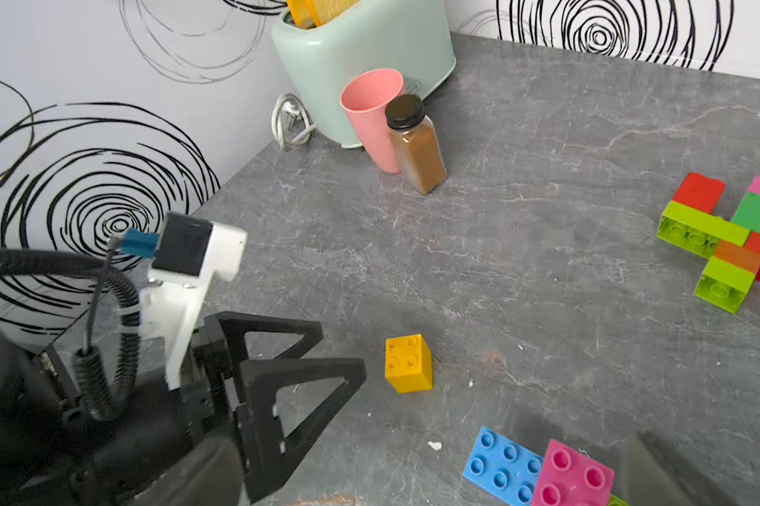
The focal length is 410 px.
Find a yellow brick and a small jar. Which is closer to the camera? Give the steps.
Yellow brick: pixel (407, 354), depth ≈ 34.6 cm
Small jar: pixel (412, 128), depth ≈ 43.9 cm
Compare the depths: 34.6 < 43.9
Closer to the camera: yellow brick
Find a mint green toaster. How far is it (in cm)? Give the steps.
Location: (391, 31)
Endpoints: (299, 94), (442, 2)
Size in pixels = sqrt((442 - 299)^2 + (94 - 2)^2) = 170 px
True size ≈ 22.2 cm
Distance = focal length * true size / size in pixels = 410 * 22.2 / 170 = 53.5 cm
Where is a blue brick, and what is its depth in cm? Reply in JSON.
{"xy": [502, 469], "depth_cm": 26.1}
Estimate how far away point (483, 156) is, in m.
0.519
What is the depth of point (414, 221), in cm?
48.4
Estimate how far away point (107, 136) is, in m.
0.554
